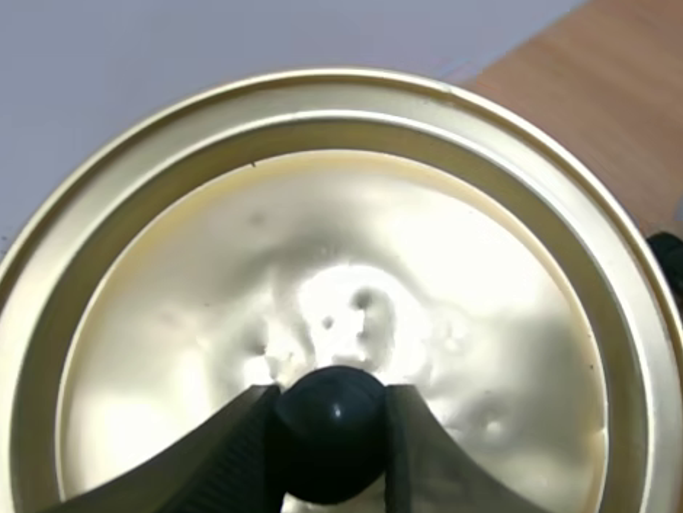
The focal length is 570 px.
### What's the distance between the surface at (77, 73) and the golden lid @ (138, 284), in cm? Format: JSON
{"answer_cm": 19.2}

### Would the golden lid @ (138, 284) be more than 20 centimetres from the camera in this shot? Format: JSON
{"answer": false}

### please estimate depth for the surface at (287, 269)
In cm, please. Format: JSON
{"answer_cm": 16.6}

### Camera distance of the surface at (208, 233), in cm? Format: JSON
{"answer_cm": 17.0}

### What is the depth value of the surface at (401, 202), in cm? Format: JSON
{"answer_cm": 16.9}

